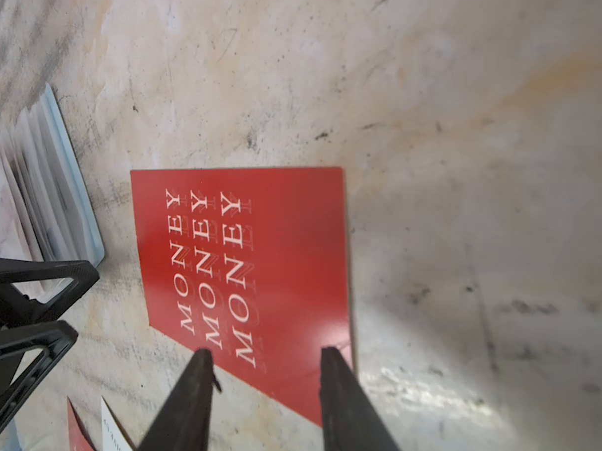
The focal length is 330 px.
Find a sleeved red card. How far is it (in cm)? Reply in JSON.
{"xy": [241, 233], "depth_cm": 14.3}
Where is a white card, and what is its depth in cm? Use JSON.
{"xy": [118, 450], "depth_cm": 27.4}
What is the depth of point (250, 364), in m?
0.150
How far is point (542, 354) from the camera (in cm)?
7.9
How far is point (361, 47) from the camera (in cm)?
9.9
